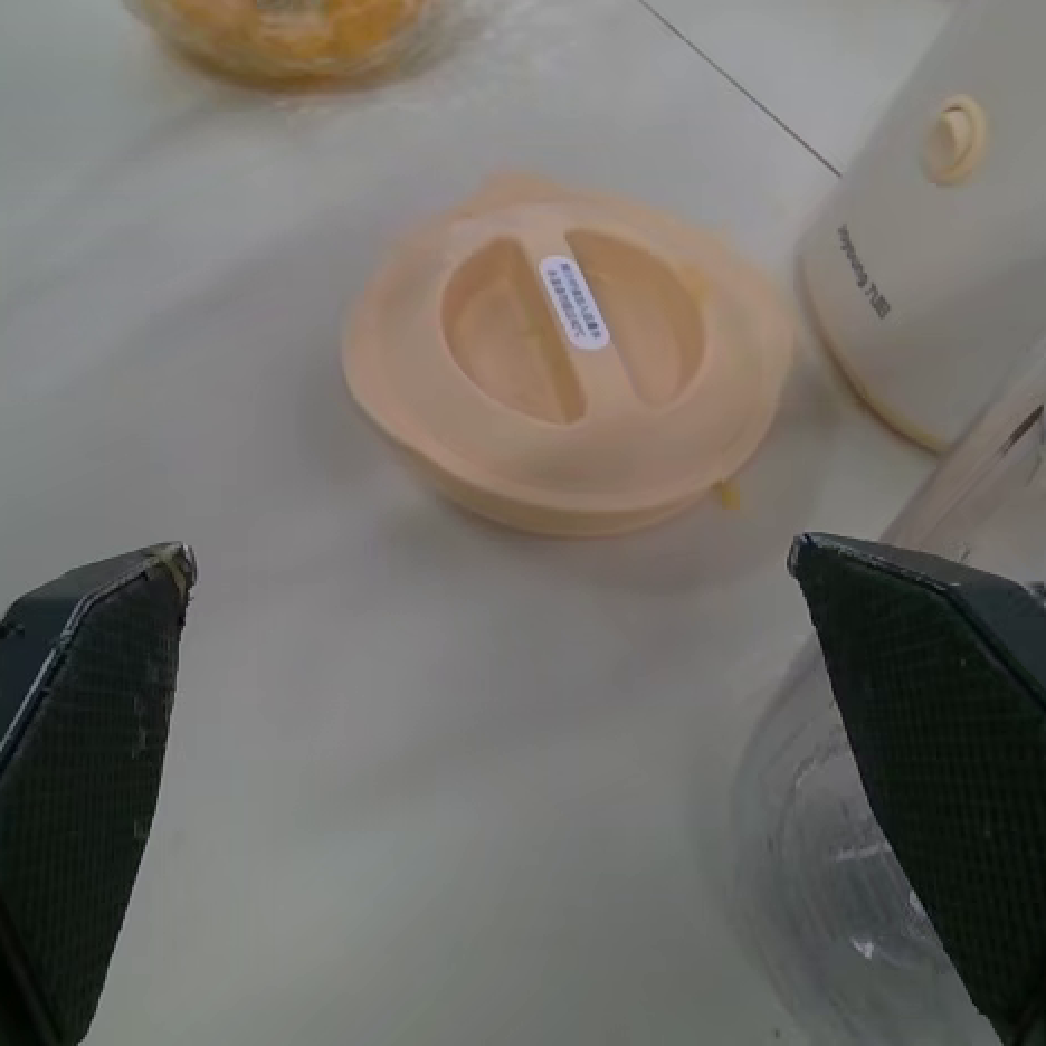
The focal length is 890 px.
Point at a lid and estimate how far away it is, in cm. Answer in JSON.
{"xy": [573, 358], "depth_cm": 26.3}
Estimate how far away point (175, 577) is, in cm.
9.8
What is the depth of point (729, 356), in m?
0.272
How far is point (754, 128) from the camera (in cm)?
36.3
